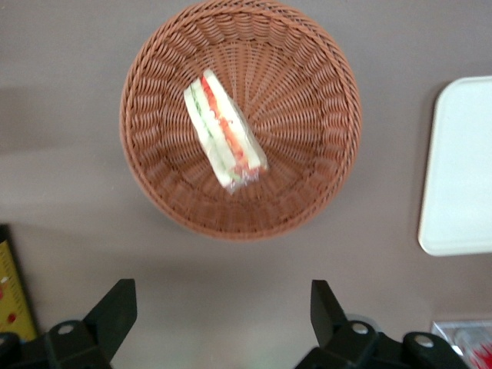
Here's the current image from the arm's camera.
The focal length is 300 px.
Question: If the basket at [323, 176] were pushed to the right in the image, would it end up nearer the photo's centre?
Answer: no

Question: Suppose the robot wants the basket at [323, 176] to leave its view as fast as possible. Should it rotate the camera right or left?
Answer: left

